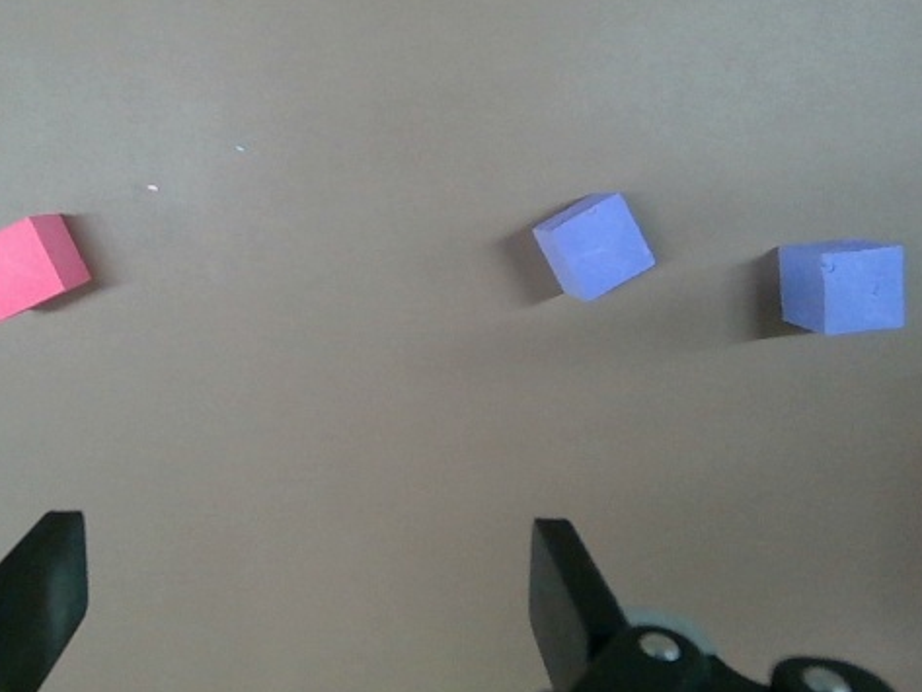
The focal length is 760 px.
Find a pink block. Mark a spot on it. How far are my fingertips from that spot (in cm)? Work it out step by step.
Where the fingertips would meet: at (309, 557), depth ≈ 16.4 cm
Pink block: at (28, 262), depth ≈ 55.2 cm
Ahead = object depth - fingertip depth = 55.2 - 16.4 = 38.8 cm
Right of the fingertips ≈ -23.1 cm
Down from the fingertips ≈ -6.9 cm
Straight-line distance = √(ahead² + right² + down²) = √(38.8² + (-23.1)² + (-6.9)²) = 45.7 cm
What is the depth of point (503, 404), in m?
0.627
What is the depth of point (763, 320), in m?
0.620
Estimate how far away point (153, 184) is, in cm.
60.5
